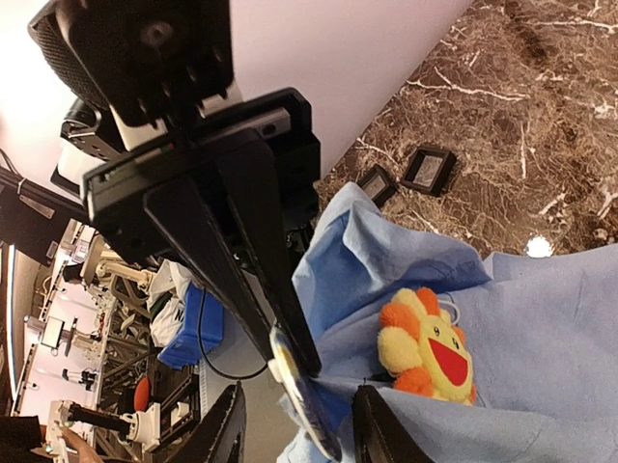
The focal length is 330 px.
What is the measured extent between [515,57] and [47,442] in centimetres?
133.0

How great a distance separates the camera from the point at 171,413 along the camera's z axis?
2.826 feet

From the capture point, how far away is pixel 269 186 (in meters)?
0.108

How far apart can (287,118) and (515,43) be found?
51.7cm

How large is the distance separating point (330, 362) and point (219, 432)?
0.066 metres

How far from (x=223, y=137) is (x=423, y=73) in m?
0.601

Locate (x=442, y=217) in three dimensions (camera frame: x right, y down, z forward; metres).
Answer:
(0.195, -0.020, 0.424)

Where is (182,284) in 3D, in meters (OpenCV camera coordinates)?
(-0.304, 0.134, 0.808)

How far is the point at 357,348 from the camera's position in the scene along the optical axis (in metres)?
0.127

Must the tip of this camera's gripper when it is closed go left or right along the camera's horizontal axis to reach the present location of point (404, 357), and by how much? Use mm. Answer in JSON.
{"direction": "right", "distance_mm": 37}

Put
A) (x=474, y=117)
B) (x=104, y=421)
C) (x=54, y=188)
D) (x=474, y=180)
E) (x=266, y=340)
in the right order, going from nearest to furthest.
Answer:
(x=266, y=340)
(x=474, y=180)
(x=474, y=117)
(x=54, y=188)
(x=104, y=421)

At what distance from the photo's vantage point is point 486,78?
0.435 meters

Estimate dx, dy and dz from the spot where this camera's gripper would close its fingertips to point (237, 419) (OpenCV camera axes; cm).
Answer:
(-1.7, -0.2, -1.6)

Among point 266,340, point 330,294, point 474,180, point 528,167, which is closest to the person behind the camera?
point 266,340

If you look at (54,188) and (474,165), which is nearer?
(474,165)

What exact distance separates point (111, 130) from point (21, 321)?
426.2 cm

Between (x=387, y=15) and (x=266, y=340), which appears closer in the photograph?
(x=266, y=340)

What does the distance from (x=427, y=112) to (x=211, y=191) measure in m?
0.516

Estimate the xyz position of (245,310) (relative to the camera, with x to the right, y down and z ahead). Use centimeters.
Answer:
(-1.7, 2.4, 9.9)

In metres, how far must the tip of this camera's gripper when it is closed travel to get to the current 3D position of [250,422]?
0.583

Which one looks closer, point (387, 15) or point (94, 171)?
point (94, 171)

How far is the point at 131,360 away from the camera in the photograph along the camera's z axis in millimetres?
3121

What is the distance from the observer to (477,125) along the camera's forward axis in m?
0.423

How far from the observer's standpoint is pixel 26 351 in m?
2.512

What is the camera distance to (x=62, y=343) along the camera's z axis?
267.1 centimetres

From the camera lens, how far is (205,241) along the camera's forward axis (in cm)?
10.2

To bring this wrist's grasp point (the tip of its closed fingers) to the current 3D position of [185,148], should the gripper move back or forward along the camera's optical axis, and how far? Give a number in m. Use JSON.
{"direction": "forward", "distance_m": 0.020}
